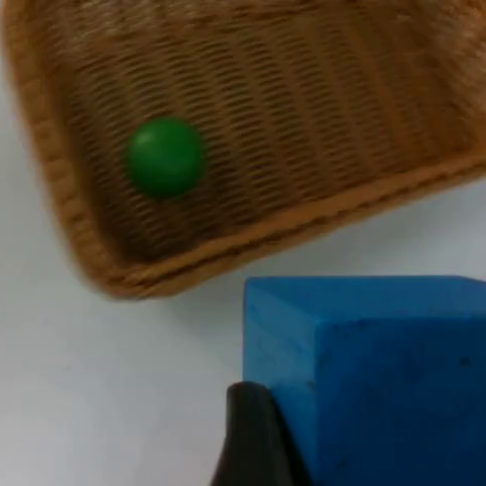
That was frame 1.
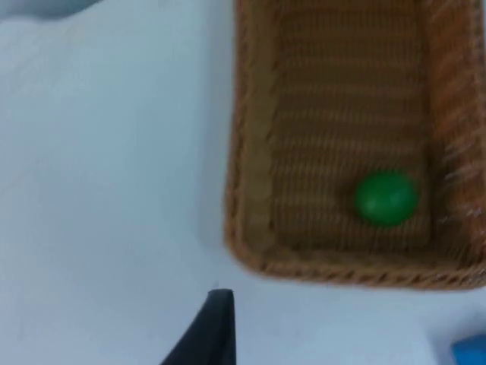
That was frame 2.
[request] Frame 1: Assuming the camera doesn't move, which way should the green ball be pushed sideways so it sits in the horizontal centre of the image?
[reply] Right
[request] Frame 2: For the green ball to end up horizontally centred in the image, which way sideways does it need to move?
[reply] Left
